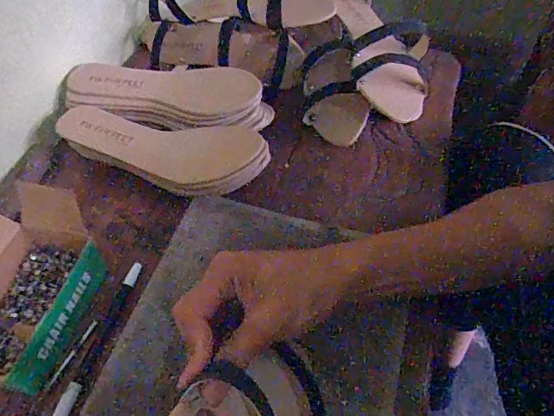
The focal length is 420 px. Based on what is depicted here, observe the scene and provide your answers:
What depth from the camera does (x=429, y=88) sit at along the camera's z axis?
455 millimetres

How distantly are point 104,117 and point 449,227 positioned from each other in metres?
0.38

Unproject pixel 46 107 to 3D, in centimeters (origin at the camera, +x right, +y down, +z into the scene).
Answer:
(-26.1, -11.4, 47.7)

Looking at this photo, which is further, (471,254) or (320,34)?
(320,34)

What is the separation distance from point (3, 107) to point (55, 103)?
55 mm

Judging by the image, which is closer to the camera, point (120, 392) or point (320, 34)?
point (120, 392)

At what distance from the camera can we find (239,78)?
46.8cm

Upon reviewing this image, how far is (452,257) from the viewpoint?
1.250ft

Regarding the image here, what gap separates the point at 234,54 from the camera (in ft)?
1.71

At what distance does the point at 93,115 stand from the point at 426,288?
1.296 ft

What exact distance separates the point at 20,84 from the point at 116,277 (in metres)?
0.24

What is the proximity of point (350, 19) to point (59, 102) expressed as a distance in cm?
35.5

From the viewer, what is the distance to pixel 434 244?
1.264ft

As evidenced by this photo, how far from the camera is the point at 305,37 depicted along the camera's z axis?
0.48 metres

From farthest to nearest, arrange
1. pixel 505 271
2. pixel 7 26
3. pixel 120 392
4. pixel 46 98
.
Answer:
pixel 46 98
pixel 7 26
pixel 505 271
pixel 120 392

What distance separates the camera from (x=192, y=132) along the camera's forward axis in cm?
44.8

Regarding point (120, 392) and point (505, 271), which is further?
point (505, 271)

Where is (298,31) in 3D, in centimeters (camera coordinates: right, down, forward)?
(2.5, -19.9, 47.6)

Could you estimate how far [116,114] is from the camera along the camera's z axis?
0.47m

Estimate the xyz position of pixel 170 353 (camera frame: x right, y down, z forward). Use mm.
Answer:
(-84, 114, 331)

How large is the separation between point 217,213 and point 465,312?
9.63 inches

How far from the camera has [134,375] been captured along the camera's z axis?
1.046 feet

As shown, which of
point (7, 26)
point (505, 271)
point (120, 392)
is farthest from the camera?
point (7, 26)
